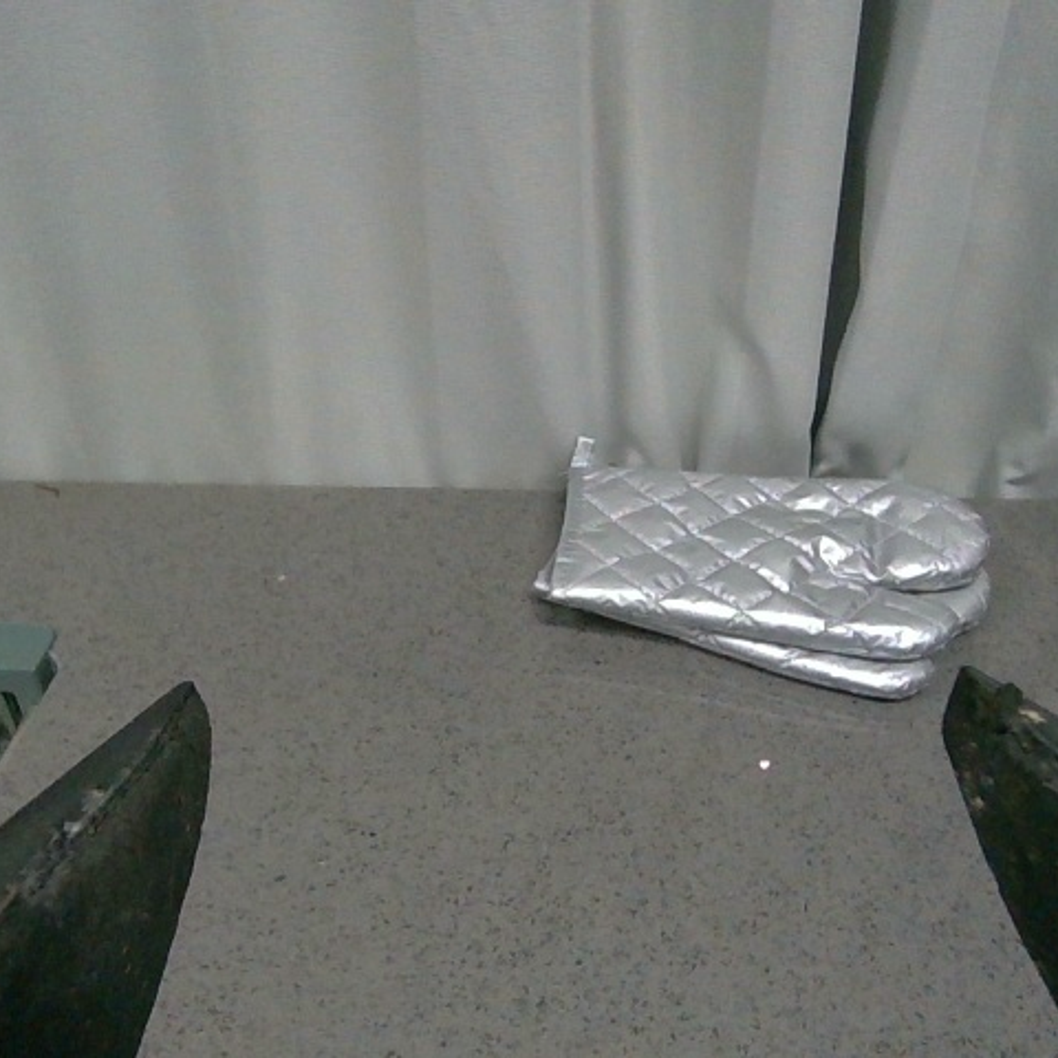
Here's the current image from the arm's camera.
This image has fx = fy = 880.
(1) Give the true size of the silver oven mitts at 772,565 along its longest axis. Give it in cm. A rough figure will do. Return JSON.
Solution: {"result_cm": 25}
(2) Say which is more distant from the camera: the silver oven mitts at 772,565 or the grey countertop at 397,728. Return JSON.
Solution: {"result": "silver oven mitts"}
